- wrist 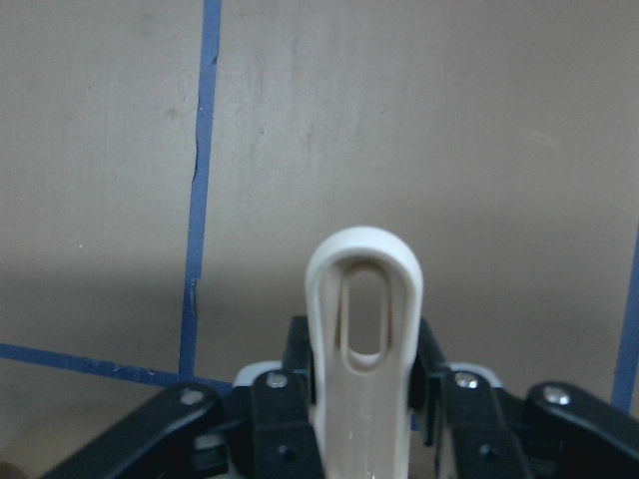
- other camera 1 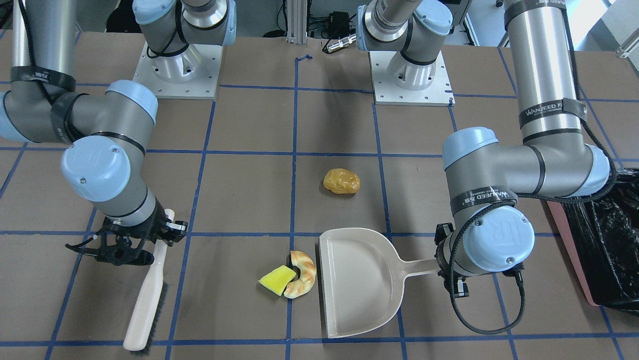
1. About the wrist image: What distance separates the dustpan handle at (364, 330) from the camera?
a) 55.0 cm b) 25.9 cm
b)
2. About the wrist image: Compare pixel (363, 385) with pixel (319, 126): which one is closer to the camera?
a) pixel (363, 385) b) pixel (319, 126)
a)
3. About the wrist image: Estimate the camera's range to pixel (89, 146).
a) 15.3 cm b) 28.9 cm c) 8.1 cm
b)
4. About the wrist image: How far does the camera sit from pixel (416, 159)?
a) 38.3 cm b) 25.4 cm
b)
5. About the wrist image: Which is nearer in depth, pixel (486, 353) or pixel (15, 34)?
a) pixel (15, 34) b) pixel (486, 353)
b)
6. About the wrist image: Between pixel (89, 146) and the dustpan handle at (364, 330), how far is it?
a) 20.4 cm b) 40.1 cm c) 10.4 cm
a)
